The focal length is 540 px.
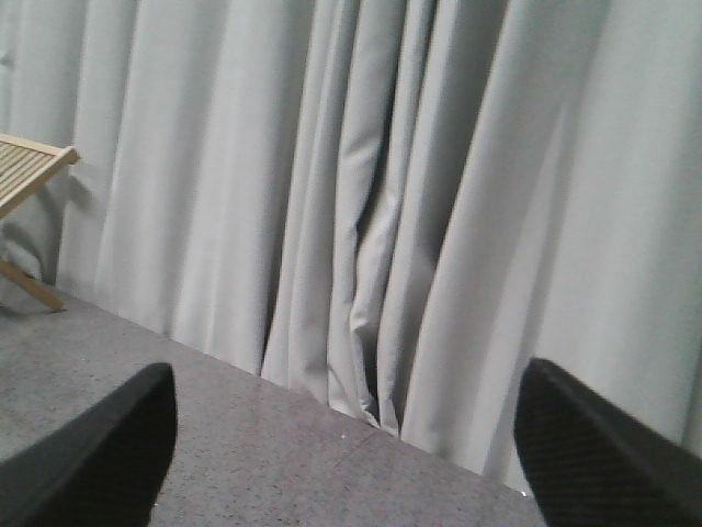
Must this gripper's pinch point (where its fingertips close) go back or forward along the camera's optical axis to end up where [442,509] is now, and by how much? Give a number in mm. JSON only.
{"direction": "forward", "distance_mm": 441}

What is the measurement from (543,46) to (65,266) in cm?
88.5

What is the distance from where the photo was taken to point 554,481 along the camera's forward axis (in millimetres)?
92

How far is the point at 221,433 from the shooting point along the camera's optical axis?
0.633 metres

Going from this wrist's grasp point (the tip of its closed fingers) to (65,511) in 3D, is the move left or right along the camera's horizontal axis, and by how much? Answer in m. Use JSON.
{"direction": "left", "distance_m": 0.036}

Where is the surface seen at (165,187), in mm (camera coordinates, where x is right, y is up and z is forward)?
(-299, 102, 850)

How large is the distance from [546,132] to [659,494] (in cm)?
56.5

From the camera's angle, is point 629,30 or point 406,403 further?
point 406,403

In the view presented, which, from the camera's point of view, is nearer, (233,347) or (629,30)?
(629,30)

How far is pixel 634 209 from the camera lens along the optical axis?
52.1 centimetres

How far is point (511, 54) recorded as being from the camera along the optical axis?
22.15 inches

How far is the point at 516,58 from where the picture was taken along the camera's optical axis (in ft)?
1.850

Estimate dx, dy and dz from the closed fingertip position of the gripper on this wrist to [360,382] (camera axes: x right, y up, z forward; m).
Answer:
(0.006, -0.135, 0.568)

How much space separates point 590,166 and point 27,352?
764 millimetres

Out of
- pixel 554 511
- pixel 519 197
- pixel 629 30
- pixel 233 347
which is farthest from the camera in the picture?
pixel 233 347

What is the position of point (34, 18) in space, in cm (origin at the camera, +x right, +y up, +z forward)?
(-57.4, 41.8, 96.8)

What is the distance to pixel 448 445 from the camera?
0.662 meters

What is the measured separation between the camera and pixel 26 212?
41.14 inches

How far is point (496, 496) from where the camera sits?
593mm

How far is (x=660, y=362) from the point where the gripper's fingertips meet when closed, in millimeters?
509

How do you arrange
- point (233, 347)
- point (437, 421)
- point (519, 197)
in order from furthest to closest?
point (233, 347), point (437, 421), point (519, 197)

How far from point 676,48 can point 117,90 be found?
0.788m

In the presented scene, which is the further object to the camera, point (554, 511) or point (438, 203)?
point (438, 203)

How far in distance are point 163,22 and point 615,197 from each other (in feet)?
2.205

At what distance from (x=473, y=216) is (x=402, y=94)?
6.43 inches

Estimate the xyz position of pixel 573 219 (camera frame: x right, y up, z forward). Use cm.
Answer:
(23.1, 3.5, 57.2)

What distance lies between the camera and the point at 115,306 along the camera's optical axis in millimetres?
938
